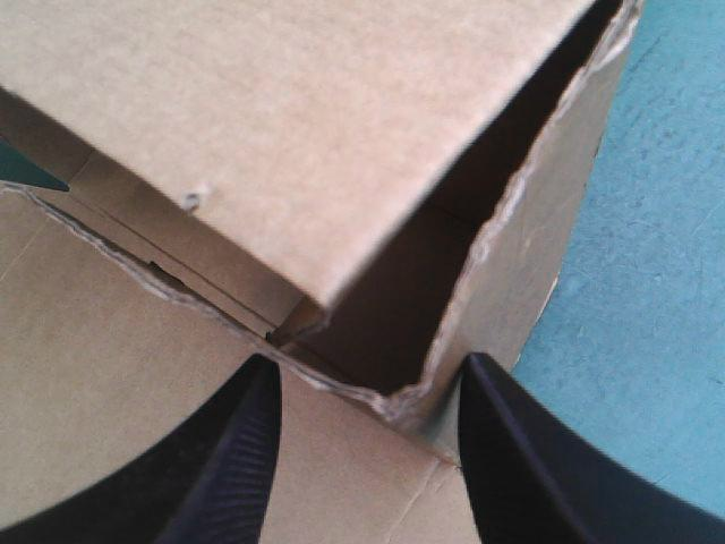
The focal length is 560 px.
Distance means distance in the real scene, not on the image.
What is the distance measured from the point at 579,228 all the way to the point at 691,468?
0.113 metres

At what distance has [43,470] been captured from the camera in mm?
296

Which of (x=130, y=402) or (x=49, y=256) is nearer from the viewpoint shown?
(x=130, y=402)

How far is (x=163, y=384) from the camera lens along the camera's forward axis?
0.973 feet

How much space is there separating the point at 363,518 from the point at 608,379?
12.6 centimetres

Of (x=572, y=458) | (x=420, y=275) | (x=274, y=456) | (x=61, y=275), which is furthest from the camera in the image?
(x=61, y=275)

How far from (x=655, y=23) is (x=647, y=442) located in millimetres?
214

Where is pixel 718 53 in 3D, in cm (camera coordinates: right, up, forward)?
(18.2, 9.8, 28.7)

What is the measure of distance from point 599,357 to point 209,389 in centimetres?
19.1

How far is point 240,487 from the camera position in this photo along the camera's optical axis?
8.9cm

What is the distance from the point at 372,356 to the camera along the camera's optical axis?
27.6cm

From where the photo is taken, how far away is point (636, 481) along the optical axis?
0.243 ft

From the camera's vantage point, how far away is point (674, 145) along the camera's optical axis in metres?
0.277

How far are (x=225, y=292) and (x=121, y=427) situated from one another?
0.086 m

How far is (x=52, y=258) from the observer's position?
1.114ft

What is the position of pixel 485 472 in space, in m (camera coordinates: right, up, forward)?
(0.022, -0.040, 0.100)

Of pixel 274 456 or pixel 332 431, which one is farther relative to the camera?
pixel 332 431

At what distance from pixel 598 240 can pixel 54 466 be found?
29.9 cm

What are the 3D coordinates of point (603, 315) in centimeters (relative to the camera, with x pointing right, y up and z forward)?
(11.1, -3.2, 25.9)

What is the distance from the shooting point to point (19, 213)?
0.357m

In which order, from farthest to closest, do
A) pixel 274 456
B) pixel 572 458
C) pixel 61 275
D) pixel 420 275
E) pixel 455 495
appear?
pixel 61 275
pixel 420 275
pixel 455 495
pixel 274 456
pixel 572 458

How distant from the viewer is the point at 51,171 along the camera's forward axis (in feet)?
1.185
